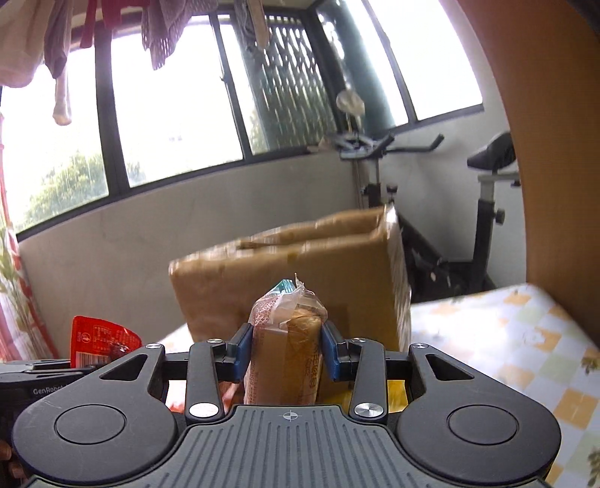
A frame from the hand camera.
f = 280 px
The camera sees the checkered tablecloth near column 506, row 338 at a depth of 34 centimetres.
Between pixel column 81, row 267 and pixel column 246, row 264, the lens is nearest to pixel column 246, row 264.
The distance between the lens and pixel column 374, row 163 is 122 centimetres.
